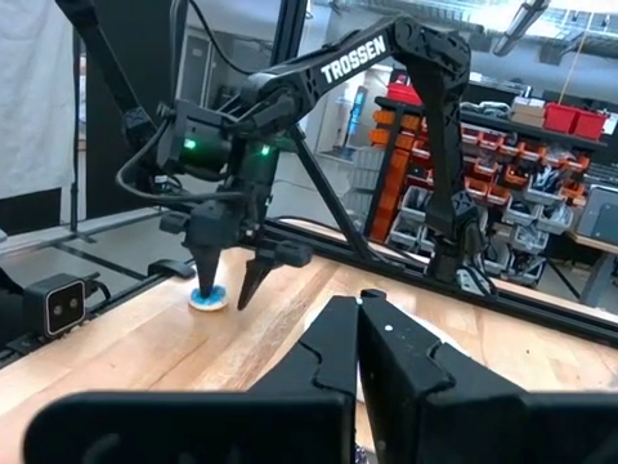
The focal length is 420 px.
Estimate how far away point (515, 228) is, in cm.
209.7
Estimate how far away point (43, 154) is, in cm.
223.0
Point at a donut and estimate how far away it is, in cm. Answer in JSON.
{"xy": [207, 299], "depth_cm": 49.9}
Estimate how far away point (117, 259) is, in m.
2.412
